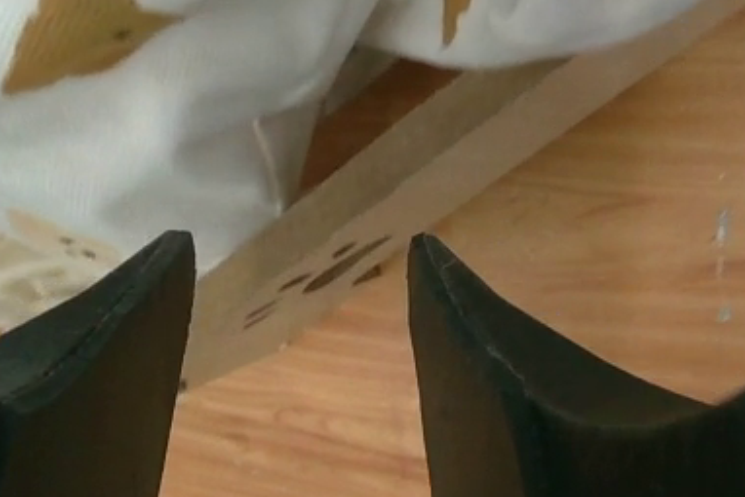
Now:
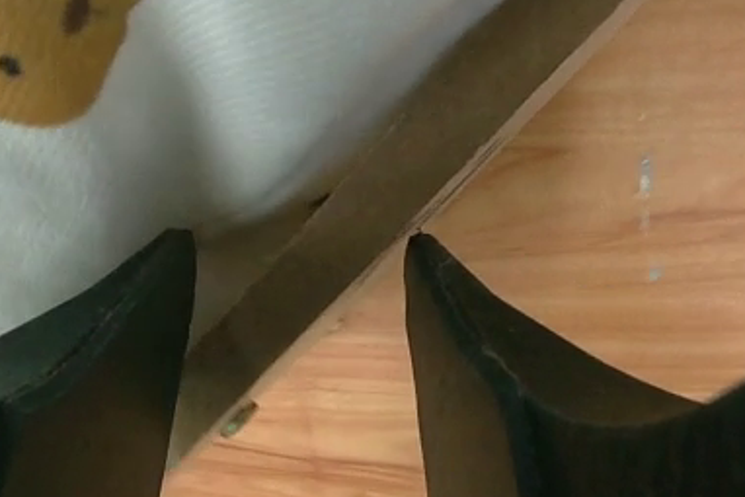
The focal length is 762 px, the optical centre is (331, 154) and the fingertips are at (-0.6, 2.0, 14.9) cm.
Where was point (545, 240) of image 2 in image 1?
[628, 277]
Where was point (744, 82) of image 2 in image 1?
out of view
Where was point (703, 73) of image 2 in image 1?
out of view
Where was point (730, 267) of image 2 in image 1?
out of view
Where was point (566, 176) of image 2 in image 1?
[650, 222]
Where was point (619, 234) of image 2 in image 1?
[695, 277]
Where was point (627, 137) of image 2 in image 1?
[707, 192]
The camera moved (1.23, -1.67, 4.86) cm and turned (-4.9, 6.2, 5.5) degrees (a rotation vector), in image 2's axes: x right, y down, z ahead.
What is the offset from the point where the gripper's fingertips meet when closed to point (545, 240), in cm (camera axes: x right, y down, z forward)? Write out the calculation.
In image 1: (628, 277)
Lens distortion: small
With the camera's turn undone = (628, 277) rotated by (4.9, -6.2, -5.5) degrees = (541, 184)
Shift in y = 184 - 240 = -56 px
Pixels from centre = 184 - 154 = 30 px
Depth = (focal length * move down - pixels from centre * move ahead) / shift = (762 * (-1.67) - 30 * 4.86) / (-56) = (-1272.54 - 145.8) / (-56) = -1418.34 / (-56) = 25.3 cm
Right of the camera = (x - centre x) * depth / focal length = (545 - 331) * 25.3 / 762 = 7.1 cm
Down from the camera = (y - centre y) * depth / focal length = (240 - 154) * 25.3 / 762 = 2.9 cm
From the fingertips = (right, down, depth) - fingertips = (7.1, 2.9, 25.3) - (-0.6, 2.0, 14.9) = (7.7, 0.9, 10.4) cm
If I closed now, would that point be between the fingertips? no
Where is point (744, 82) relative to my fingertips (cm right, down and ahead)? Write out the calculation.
In image 1: out of view, so can't triangulate
Depth by eye ≈ 23.2 cm
Right of the camera = (x - centre x) * depth / focal length = (744 - 331) * 23.2 / 762 = 12.6 cm
Down from the camera = (y - centre y) * depth / focal length = (82 - 154) * 23.2 / 762 = -2.2 cm
From the fingertips = (right, down, depth) - fingertips = (12.6, -2.2, 23.2) - (-0.6, 2.0, 14.9) = (13.2, -4.2, 8.3) cm
If I closed now, would that point be between the fingertips? no
